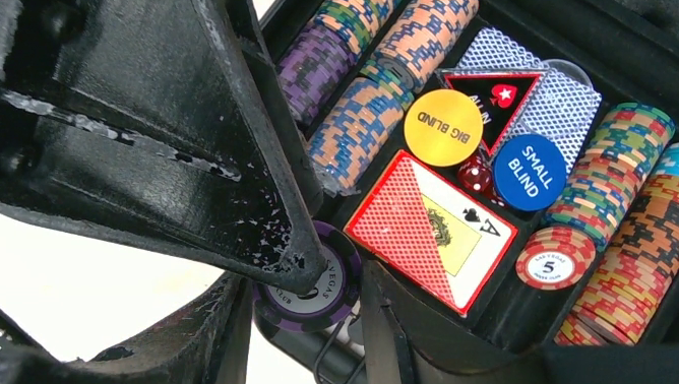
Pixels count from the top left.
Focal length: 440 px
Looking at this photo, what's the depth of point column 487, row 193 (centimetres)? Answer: It's 29.0 centimetres away.
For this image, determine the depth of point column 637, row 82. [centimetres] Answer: Close to 28.1 centimetres.
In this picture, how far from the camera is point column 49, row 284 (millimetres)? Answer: Roughly 281 millimetres from the viewpoint.
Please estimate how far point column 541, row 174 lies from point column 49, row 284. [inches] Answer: About 13.0 inches.
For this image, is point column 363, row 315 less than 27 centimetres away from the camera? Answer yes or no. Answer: yes
